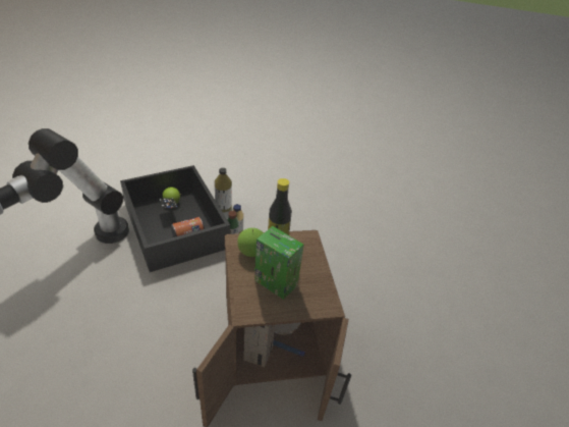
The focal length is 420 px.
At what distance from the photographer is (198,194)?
1.73 m

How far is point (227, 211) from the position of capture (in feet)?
5.61

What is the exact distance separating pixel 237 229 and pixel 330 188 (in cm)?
55.2

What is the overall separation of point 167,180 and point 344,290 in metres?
0.84

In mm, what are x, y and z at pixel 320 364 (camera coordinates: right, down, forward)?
(104, 441, 1217)

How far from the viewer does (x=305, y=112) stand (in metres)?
2.43

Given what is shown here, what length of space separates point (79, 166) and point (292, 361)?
2.877 ft

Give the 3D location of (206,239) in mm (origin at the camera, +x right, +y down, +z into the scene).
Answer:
(-277, 94, 1467)

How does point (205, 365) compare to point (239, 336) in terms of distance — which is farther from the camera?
point (239, 336)

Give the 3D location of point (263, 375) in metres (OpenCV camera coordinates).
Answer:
(-0.060, 0.458, 1.176)

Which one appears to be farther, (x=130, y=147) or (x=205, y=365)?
(x=130, y=147)

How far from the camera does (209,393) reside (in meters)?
0.98

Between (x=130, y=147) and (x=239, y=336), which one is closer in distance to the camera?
(x=239, y=336)

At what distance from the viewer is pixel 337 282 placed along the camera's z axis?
1.47 m

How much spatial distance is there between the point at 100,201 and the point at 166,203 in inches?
10.65

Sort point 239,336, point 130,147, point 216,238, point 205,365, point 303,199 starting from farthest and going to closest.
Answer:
point 130,147
point 303,199
point 216,238
point 239,336
point 205,365

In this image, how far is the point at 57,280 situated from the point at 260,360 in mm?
742

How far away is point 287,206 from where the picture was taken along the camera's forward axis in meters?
1.06

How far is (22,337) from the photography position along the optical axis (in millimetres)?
1212

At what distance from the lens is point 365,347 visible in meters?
1.28

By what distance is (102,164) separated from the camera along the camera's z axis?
1889mm

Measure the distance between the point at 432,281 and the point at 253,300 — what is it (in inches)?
30.52

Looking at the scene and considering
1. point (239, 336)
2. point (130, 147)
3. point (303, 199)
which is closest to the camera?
point (239, 336)
